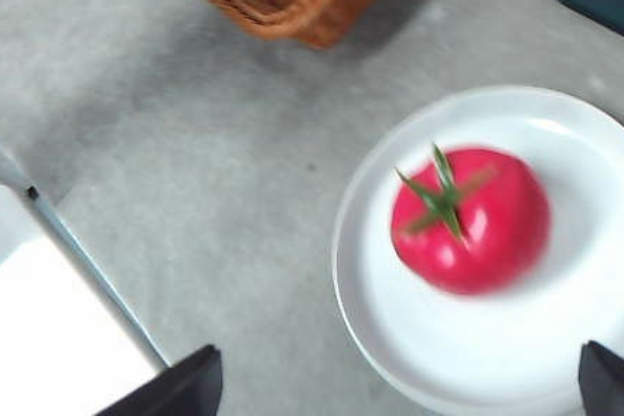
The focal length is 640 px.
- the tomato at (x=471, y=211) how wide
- 7.8 cm
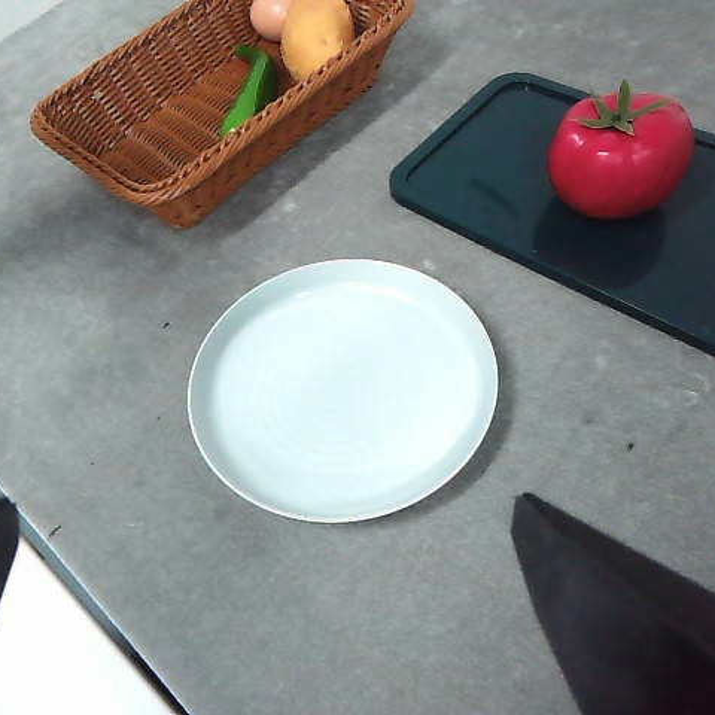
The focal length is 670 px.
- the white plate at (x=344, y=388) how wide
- 18.3 cm
